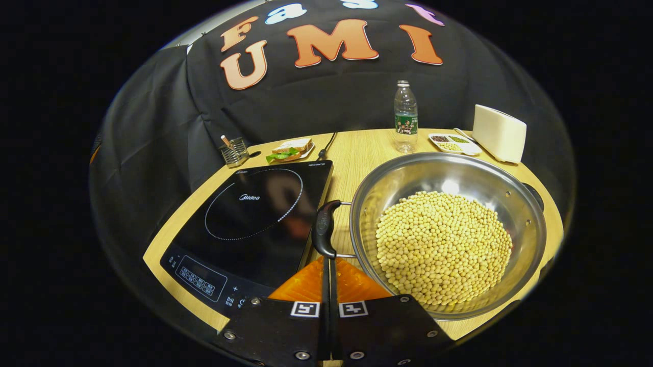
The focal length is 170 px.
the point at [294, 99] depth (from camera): 599 millimeters
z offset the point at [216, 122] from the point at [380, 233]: 483 millimeters
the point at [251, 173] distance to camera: 329 millimeters
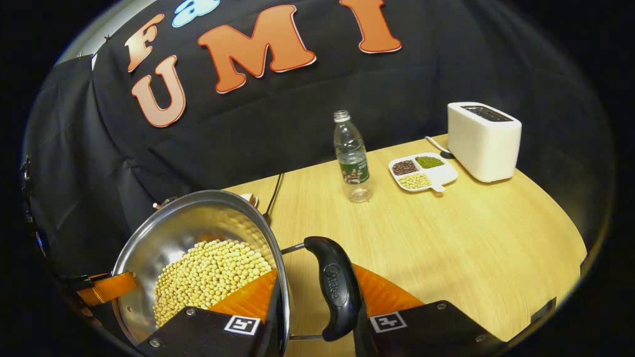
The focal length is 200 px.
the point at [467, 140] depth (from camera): 354 millimeters
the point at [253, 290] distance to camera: 97 millimeters
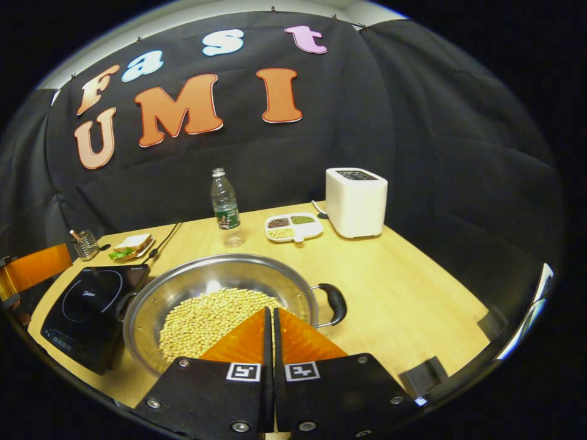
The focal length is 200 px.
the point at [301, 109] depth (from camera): 660 millimeters
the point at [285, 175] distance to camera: 762 millimeters
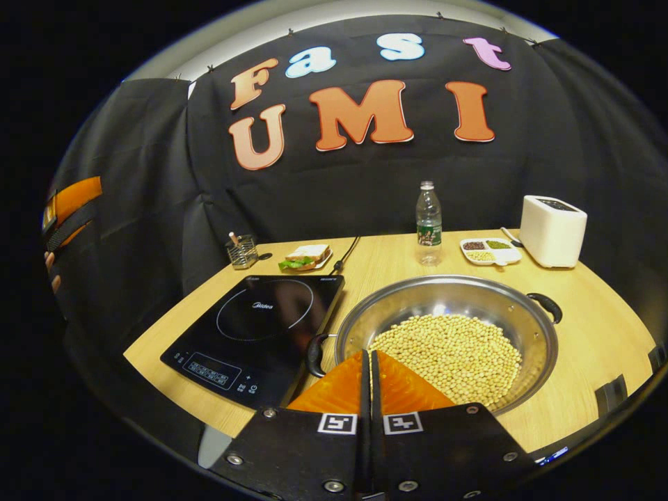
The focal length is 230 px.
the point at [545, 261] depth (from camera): 332 millimeters
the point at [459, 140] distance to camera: 598 millimeters
